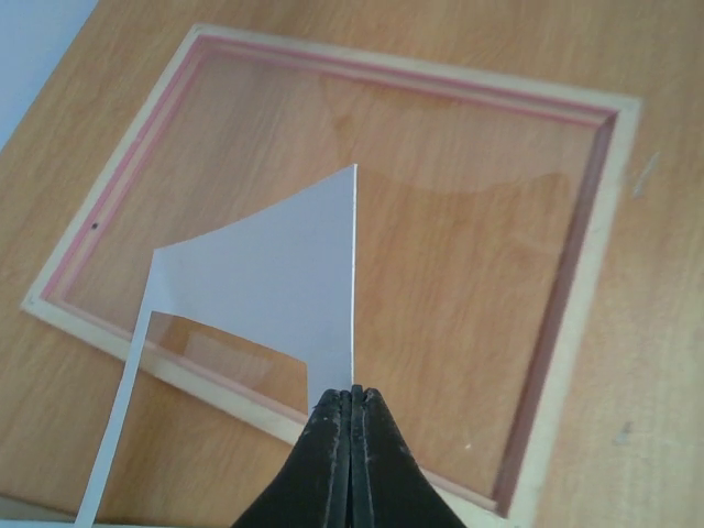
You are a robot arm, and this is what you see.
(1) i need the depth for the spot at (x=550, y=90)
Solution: About 0.360 m
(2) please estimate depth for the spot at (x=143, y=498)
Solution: About 0.318 m
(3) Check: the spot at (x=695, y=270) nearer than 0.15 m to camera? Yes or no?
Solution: No
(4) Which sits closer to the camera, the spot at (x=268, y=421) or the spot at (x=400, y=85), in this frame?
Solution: The spot at (x=268, y=421)
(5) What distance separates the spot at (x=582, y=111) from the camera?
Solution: About 0.355 m
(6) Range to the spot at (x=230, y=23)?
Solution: About 0.475 m
